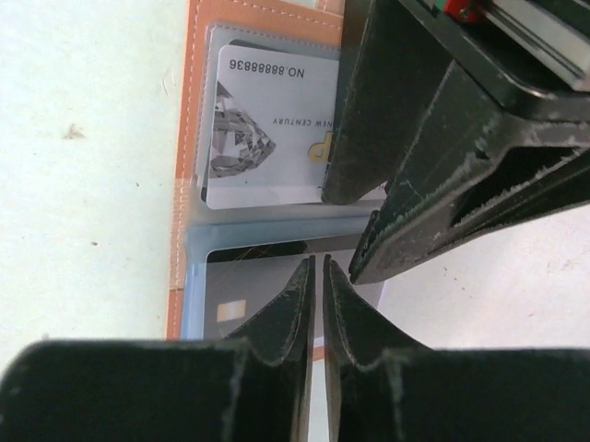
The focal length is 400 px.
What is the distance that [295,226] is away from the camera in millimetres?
157

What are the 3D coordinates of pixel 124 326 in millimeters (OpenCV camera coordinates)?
(-64, 40, 153)

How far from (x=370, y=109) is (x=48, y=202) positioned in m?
0.102

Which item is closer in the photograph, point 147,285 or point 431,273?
point 147,285

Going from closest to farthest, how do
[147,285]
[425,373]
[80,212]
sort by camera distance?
[425,373], [80,212], [147,285]

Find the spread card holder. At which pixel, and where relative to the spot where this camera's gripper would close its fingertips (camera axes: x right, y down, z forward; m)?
(261, 226), offset (-0.021, -0.015, 0.002)

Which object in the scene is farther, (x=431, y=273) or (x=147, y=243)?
(x=431, y=273)

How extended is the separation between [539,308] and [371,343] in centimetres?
31.7

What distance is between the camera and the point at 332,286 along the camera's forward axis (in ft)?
0.358

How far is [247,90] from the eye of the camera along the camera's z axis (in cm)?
12.4

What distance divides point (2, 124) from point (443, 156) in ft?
0.369

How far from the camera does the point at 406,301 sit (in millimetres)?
227

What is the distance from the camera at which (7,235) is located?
122 millimetres

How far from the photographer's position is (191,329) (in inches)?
6.02

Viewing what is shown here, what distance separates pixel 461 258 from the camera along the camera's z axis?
0.232 m

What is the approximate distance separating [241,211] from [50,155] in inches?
2.38

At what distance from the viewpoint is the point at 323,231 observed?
161mm

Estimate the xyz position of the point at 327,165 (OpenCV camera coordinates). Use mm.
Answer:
(13, -21, 149)
